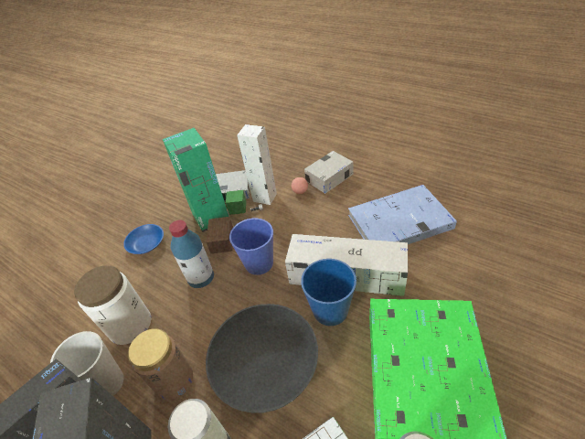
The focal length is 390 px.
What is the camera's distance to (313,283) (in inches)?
27.28

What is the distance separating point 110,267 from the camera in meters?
0.657

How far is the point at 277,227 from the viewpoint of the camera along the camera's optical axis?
87.2cm

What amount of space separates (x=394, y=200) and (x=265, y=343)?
0.414 meters

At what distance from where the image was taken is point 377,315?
62.7 centimetres

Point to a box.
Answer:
(257, 163)

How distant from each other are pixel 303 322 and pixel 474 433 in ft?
0.928

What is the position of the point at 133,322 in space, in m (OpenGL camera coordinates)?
(-0.275, -0.178, -0.680)

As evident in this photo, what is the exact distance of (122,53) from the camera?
1705mm

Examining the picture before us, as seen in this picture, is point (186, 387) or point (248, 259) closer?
point (186, 387)

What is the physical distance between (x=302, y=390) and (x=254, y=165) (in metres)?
0.470

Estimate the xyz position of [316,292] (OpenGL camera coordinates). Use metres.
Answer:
(0.044, -0.132, -0.711)

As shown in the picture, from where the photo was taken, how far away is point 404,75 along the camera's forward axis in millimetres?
1298

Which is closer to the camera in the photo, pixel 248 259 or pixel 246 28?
pixel 248 259

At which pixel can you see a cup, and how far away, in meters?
[329, 288], 0.718 meters

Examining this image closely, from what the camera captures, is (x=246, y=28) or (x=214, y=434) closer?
(x=214, y=434)

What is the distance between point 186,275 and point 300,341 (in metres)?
0.258

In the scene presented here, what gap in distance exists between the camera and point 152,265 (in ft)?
2.731

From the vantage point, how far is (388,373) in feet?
1.841

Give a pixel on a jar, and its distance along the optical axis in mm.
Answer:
[112,304], 628 mm
